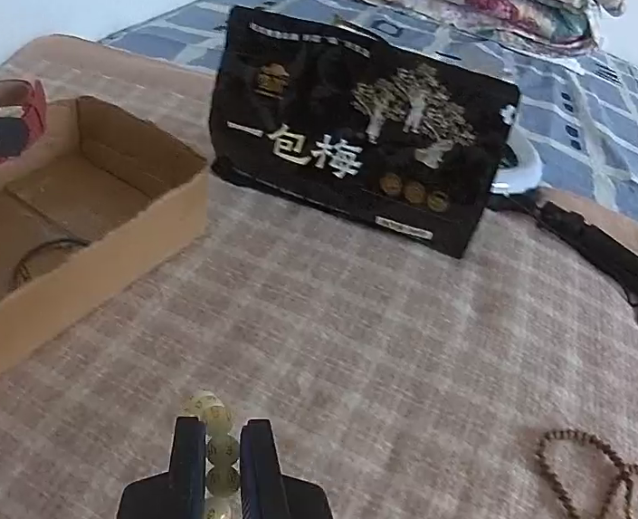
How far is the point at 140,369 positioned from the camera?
1.022 feet

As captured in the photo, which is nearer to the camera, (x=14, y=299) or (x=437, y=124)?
(x=14, y=299)

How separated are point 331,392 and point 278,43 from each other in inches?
10.35

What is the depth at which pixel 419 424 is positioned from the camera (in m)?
0.323

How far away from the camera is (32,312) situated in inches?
10.93

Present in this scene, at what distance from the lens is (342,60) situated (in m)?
0.406

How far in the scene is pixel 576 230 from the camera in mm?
498

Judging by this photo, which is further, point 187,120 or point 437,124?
point 187,120

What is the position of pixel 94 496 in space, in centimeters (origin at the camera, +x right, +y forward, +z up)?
(-11.0, 24.6, -12.0)

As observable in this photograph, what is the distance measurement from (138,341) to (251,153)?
192mm

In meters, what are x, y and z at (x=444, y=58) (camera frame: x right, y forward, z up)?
(0.223, 0.891, 0.337)

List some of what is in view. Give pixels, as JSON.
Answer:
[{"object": "brown bead necklace", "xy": [620, 514]}, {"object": "pale bead bracelet", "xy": [219, 464]}]

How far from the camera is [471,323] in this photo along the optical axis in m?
0.396

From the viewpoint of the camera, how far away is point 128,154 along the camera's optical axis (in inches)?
16.71

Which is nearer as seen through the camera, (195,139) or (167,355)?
(167,355)

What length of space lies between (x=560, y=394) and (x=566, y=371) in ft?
0.086

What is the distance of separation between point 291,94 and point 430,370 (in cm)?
23.1

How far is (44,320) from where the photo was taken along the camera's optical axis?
11.46 inches
